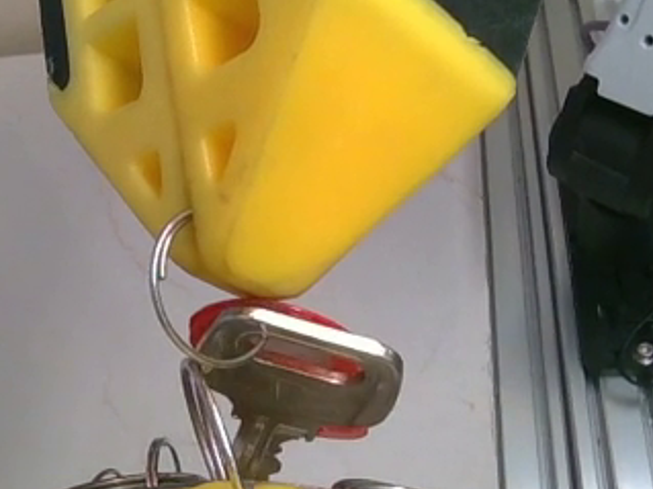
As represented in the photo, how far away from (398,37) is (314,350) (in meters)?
0.039

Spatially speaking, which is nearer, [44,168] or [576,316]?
[576,316]

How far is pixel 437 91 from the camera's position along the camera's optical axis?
0.089 m

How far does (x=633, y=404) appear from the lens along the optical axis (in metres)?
0.517

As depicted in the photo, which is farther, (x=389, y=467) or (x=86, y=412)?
(x=86, y=412)

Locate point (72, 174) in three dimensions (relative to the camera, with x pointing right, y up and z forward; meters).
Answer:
(-0.232, 0.064, 0.715)

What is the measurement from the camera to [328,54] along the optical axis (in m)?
0.080

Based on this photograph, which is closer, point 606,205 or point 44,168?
point 606,205

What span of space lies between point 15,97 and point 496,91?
797 mm

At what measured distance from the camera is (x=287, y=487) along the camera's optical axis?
89mm

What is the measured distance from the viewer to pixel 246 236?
0.285 feet

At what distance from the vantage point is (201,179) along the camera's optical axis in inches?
3.44

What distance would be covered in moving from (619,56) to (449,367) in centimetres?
22.0

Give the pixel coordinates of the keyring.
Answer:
(154, 295)

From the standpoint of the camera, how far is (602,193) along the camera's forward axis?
0.487m

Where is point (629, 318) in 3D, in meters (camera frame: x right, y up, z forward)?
(0.191, -0.047, 0.535)

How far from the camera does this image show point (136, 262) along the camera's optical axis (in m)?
0.639

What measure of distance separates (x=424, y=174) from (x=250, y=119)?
0.90 inches
